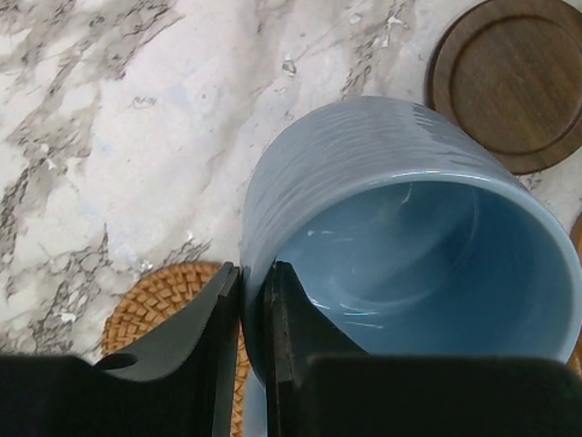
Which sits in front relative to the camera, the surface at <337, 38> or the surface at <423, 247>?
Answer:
The surface at <423, 247>
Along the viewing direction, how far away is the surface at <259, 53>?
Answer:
24.2 cm
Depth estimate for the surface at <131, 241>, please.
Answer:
25.5 cm
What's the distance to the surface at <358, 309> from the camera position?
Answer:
20.2 cm
